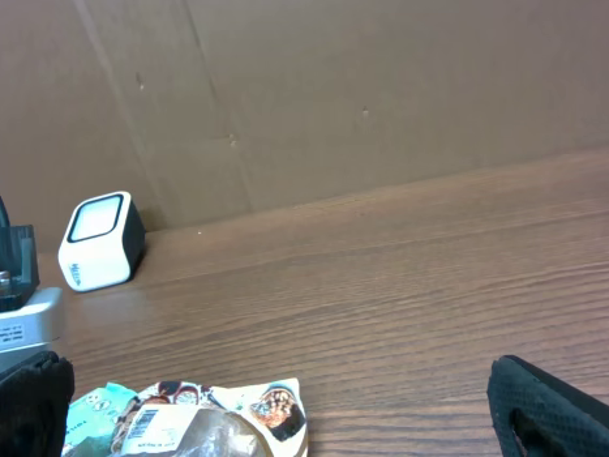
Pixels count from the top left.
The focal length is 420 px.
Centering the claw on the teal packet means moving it one hundred fifty-one millimetres left and two hundred millimetres down.
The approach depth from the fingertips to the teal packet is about one hundred sixty-five millimetres.
